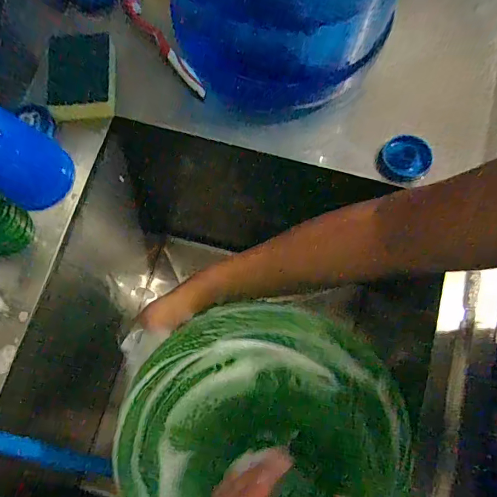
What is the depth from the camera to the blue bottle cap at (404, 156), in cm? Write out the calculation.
Opposite edges: (375, 159), (433, 159)
Physical size across the line of sight ≈ 6.7 cm
Size in pixels = 433 - 375 = 58 px
Focal length ≈ 400 px
Distance from the camera = focal length · physical size / size in pixels = 400 · 6.7 / 58 = 46.2 cm
